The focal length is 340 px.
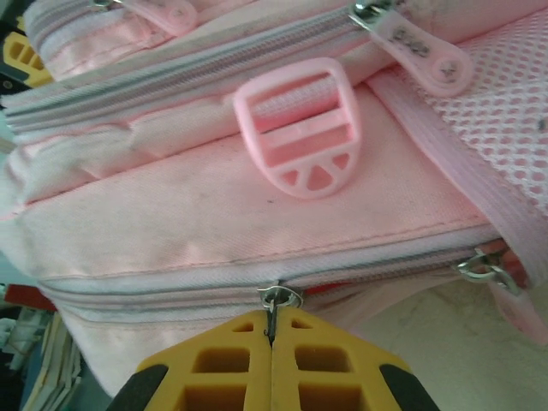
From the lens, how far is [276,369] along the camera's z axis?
6.1cm

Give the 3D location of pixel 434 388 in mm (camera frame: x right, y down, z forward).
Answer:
(99, 114, 206)

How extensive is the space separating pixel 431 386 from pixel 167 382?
20.7 centimetres

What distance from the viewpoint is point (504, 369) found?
0.602ft

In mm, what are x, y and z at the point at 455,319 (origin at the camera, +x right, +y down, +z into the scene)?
(115, 74, 212)

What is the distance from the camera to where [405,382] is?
2.26 inches

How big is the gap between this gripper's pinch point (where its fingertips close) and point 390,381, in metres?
0.041

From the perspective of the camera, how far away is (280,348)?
69mm

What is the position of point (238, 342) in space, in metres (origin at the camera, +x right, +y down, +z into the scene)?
(-0.008, 0.030, 0.072)

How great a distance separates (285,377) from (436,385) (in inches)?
7.63

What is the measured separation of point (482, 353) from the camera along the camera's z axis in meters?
0.194

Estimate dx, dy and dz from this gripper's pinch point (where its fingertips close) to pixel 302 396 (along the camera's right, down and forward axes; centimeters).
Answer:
(0.4, -0.3, -3.6)

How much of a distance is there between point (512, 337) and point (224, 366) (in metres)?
0.188

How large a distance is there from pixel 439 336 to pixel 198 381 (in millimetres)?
205

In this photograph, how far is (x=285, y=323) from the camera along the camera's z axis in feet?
0.267

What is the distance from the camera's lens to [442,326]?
0.217m

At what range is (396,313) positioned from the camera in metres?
0.245

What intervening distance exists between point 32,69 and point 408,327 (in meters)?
0.282

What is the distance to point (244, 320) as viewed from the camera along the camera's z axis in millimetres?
83

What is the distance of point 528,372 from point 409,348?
0.067m
